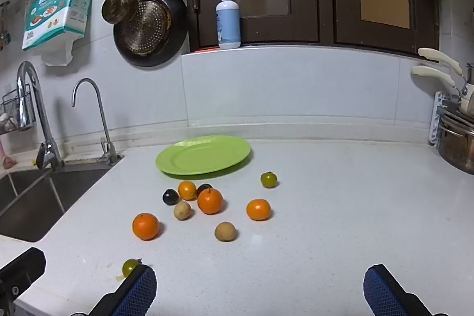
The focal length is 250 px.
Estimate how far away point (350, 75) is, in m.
0.583
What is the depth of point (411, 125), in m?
0.624
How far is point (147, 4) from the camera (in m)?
0.463
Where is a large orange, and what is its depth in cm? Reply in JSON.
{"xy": [145, 226], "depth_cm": 32.9}
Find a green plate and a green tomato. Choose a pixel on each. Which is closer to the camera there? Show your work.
Green plate: at (198, 155), depth ≈ 58.8 cm
Green tomato: at (268, 179), depth ≈ 44.2 cm
Comparison: 44.2 < 58.8
Closer to the camera: green tomato
